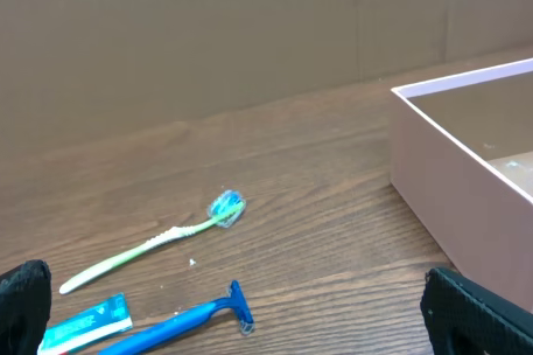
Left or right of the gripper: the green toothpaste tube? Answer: Left
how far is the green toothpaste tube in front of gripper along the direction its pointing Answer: About 13.4 cm
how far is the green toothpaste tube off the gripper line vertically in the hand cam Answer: 18.2 cm down
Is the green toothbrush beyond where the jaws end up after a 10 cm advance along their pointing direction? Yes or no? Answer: Yes
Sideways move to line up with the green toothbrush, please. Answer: 1.3 cm to the left
